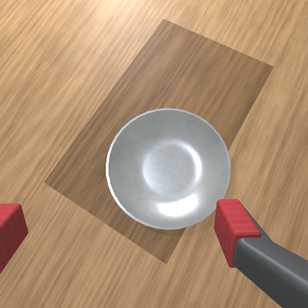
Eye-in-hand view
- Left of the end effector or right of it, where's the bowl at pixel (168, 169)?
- Easy: right.
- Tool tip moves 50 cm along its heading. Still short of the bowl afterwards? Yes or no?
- No
